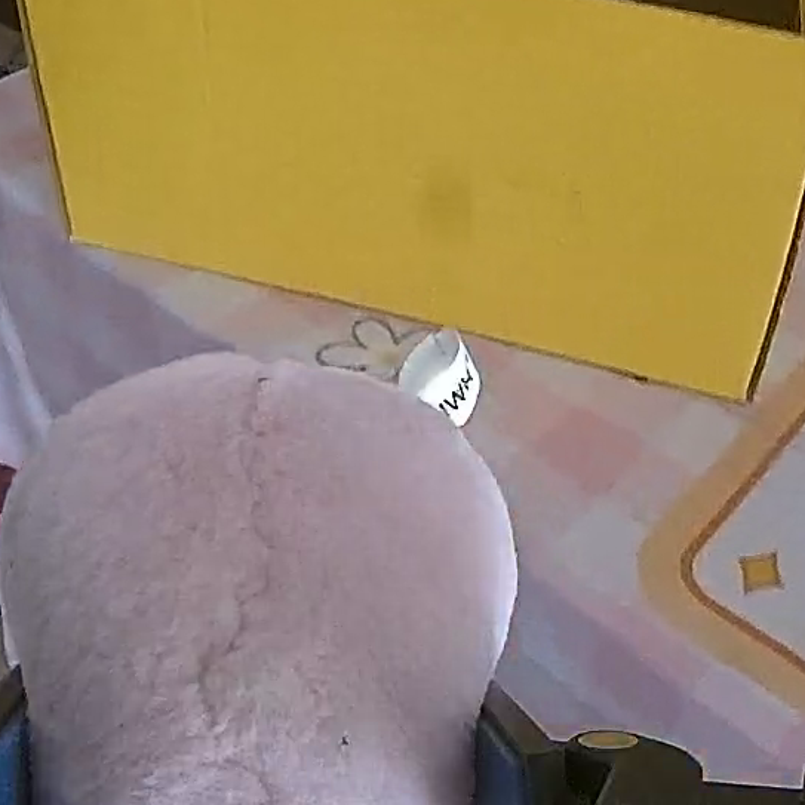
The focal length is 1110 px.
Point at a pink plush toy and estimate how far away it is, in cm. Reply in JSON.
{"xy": [254, 575], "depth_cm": 11.4}
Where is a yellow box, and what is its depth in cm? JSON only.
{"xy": [501, 80], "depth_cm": 27.2}
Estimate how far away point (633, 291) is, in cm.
29.8
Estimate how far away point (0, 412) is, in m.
0.59
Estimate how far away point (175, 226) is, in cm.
36.3
